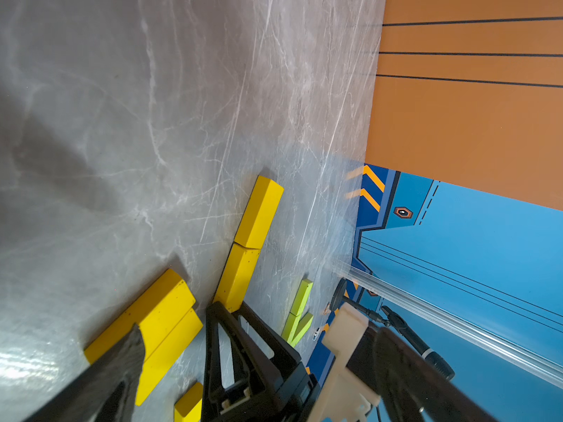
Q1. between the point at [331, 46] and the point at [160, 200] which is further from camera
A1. point at [331, 46]

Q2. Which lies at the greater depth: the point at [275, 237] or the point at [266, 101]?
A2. point at [275, 237]

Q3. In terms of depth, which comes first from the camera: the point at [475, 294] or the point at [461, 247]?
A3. point at [461, 247]

